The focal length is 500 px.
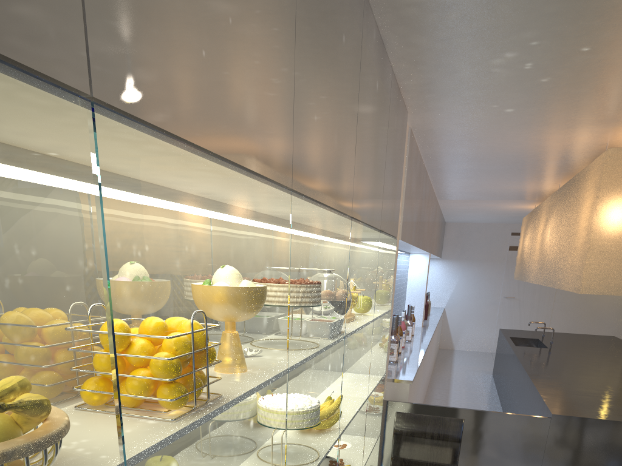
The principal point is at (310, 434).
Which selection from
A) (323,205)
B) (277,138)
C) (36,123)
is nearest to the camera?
(36,123)

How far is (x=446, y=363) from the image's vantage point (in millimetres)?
4456

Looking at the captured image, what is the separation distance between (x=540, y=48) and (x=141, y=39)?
102cm

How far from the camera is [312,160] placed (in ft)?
2.12

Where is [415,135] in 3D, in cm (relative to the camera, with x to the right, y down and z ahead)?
(35, -100, 167)

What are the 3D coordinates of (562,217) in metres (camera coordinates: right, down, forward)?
(1.04, -0.89, 2.06)

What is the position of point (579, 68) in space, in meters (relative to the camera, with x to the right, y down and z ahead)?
(0.57, -0.78, 1.07)

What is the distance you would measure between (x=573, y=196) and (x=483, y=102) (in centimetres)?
79

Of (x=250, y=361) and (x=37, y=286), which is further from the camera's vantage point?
(x=250, y=361)

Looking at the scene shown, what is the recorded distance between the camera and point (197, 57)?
0.36 m

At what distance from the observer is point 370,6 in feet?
2.77

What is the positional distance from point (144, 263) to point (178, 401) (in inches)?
4.3

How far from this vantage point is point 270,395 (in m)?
0.60

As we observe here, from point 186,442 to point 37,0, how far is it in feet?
0.92

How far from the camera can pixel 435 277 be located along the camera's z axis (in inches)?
199

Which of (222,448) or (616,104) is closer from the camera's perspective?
(222,448)

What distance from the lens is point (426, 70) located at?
1111mm

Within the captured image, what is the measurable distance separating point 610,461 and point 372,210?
1159mm

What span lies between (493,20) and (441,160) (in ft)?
4.10

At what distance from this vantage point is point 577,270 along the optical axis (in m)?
1.67

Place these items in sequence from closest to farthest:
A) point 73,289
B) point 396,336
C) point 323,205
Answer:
point 73,289, point 323,205, point 396,336

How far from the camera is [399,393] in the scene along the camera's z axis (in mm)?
1834

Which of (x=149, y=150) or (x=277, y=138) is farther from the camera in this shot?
(x=277, y=138)
